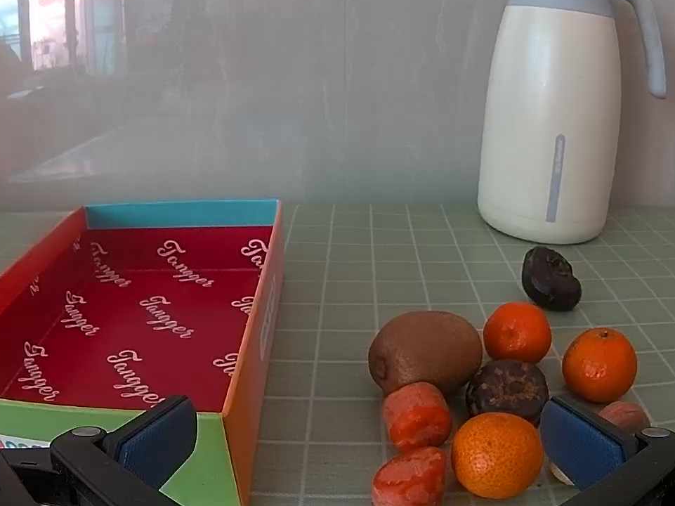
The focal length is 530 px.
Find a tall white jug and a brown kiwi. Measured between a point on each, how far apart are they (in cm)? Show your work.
Tall white jug: at (554, 98), depth: about 40.9 cm
Brown kiwi: at (426, 352), depth: about 25.6 cm
Offset in the image plane: about 22.7 cm
Depth offset = 40.9 - 25.6 = 15.3 cm
Straight-line distance = sqrt(offset in the image plane^2 + depth offset^2) = sqrt(22.7^2 + 15.3^2) = 27.4 cm
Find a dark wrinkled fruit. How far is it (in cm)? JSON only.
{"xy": [506, 387], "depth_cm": 24.7}
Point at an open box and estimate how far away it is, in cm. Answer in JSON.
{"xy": [112, 329], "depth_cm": 32.1}
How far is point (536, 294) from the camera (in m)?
0.358
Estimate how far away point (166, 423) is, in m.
0.112
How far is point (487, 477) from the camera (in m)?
0.200
